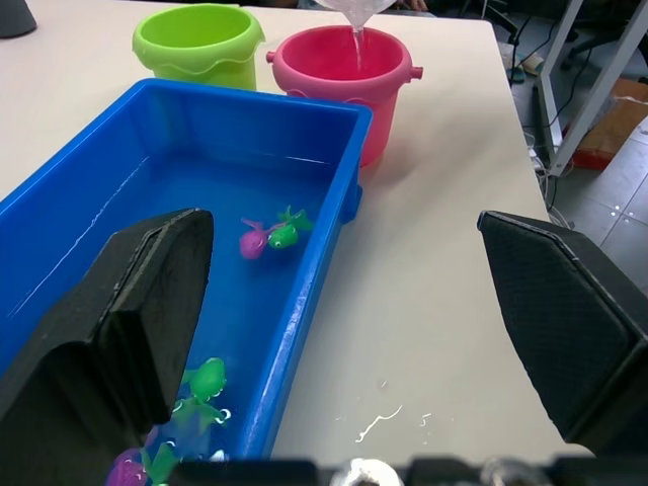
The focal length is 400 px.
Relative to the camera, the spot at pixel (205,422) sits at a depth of 201 mm.
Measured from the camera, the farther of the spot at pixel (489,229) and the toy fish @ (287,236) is the toy fish @ (287,236).
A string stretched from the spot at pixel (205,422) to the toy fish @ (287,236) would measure 128 mm.
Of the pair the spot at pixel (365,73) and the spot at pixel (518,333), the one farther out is the spot at pixel (365,73).
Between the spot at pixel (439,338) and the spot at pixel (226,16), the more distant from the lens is the spot at pixel (226,16).
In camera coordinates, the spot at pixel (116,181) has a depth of 307 mm.
